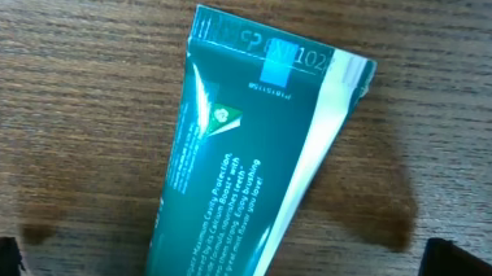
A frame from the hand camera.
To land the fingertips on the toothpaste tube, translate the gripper 0 cm right, 2 cm up and 1 cm back.
